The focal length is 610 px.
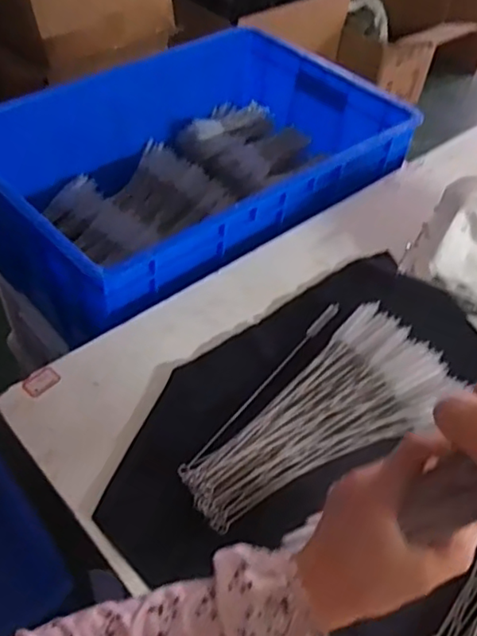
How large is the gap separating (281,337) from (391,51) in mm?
1738

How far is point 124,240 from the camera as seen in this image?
978 mm

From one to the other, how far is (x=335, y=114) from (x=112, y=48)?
0.842 meters

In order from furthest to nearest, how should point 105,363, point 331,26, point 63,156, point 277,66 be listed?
point 331,26, point 277,66, point 63,156, point 105,363

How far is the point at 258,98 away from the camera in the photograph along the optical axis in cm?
119.0

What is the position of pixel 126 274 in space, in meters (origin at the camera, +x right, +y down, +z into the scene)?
(-0.129, -0.050, 0.699)

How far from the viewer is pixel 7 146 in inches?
35.57

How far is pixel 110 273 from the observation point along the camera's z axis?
2.249 ft

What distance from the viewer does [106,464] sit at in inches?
22.56

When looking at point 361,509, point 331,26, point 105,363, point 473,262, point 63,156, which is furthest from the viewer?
point 331,26

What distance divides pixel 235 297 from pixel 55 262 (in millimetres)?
226

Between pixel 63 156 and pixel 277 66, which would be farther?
pixel 277 66

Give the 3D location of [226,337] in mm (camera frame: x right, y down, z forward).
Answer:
(-13, 23, 695)

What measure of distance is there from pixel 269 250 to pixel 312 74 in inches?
17.10

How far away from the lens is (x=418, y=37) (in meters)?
2.195

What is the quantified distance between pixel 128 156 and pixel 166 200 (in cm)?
11.5

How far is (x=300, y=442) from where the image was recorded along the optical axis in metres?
0.588

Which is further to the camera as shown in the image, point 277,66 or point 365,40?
point 365,40

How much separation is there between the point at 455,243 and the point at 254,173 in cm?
41.3

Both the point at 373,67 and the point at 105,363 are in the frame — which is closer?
the point at 105,363

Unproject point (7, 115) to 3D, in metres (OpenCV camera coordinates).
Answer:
(-0.336, -0.293, 0.887)

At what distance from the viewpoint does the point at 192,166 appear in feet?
3.528

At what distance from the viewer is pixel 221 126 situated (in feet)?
3.623
